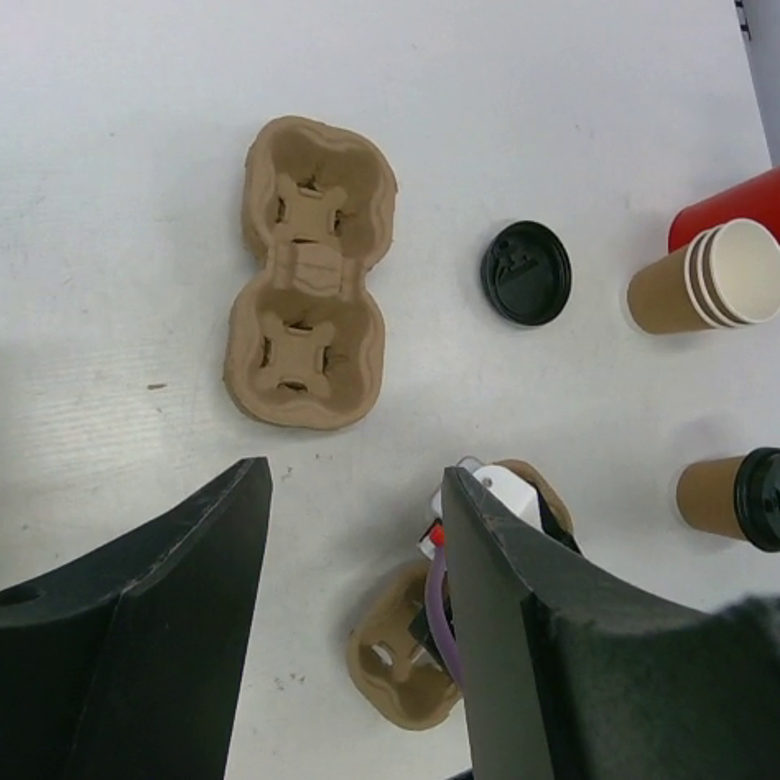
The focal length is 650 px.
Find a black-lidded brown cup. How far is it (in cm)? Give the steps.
Position in the image: (757, 497)
Edges: (747, 455), (747, 540)
Span in pixels = 540 − 455 = 85 px
True span ≈ 7.2 cm
Distance = focal length × true span ÷ span in pixels = 650 × 7.2 ÷ 85 = 55.1 cm
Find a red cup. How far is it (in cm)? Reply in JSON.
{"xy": [779, 198], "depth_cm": 55.1}
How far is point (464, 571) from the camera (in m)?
0.114
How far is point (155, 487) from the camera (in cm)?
45.0
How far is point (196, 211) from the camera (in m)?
0.480
